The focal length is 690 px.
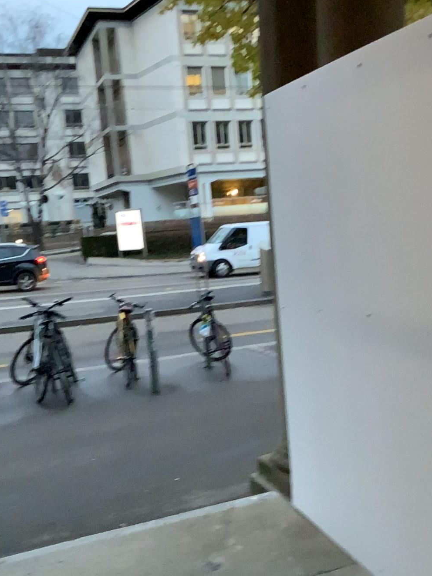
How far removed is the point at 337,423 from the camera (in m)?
3.10

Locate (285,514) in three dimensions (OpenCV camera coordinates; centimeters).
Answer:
(35, 115, 346)

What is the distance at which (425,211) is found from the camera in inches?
91.6

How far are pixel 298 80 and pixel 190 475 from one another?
2.74 metres

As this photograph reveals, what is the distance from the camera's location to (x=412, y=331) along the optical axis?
2.48 metres

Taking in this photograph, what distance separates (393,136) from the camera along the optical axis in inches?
97.1

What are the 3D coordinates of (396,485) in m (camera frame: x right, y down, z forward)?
(0.71, 0.77, 2.66)

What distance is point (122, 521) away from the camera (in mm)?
4188

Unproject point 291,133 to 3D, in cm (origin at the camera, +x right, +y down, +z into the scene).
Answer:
(35, -72, 323)

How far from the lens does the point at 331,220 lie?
2.99 m

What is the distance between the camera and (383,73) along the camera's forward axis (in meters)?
2.50

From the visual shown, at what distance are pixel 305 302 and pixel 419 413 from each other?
96 centimetres

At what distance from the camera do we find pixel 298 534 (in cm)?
323

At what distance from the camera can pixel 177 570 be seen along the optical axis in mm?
2988
